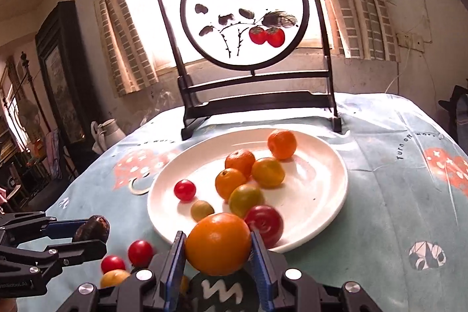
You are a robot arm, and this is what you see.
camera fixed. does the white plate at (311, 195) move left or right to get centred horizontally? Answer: Left.
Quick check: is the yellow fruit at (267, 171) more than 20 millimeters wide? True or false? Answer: True.
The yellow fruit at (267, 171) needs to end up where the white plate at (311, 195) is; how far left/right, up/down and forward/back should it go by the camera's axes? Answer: 52 millimeters right, 28 millimeters down, 13 millimeters back.
